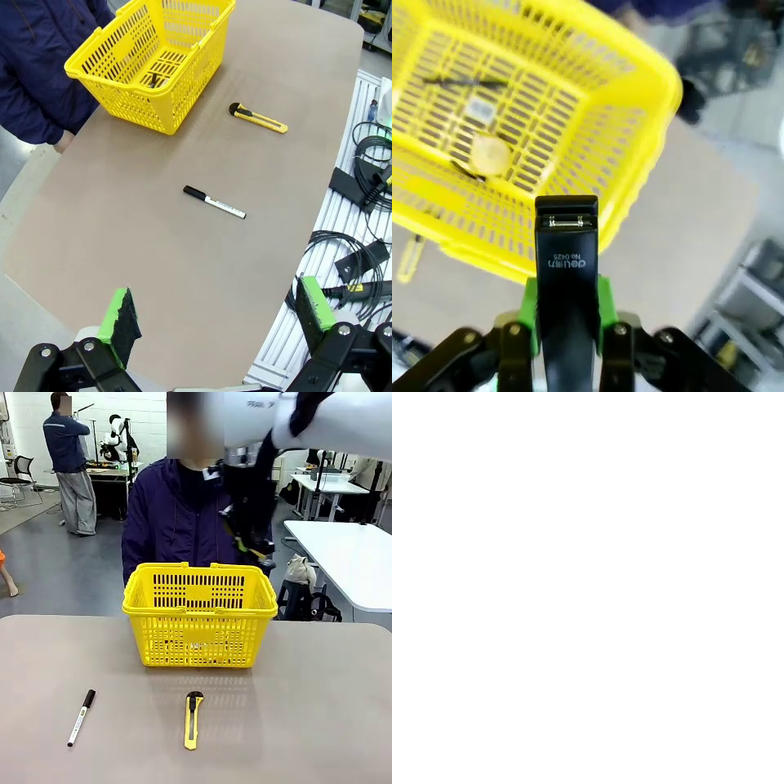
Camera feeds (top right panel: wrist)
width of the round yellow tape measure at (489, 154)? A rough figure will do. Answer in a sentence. For the round yellow tape measure at (489, 154), the width is 6 cm.
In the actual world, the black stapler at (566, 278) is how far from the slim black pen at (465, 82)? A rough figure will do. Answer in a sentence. As the crow flies, the black stapler at (566, 278) to the slim black pen at (465, 82) is 37 cm.
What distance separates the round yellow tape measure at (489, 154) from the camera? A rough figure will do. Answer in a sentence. The distance from the camera to the round yellow tape measure at (489, 154) comes out to 40 cm.
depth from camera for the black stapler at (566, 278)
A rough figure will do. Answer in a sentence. By my estimate, the black stapler at (566, 278) is 12 cm from the camera.
